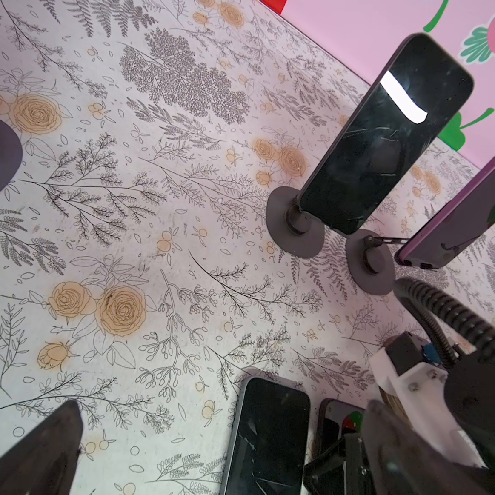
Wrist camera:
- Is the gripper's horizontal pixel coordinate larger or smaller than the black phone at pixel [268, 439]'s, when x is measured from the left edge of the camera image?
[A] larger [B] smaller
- [B] smaller
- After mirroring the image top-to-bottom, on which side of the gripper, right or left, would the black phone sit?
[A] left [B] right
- [B] right
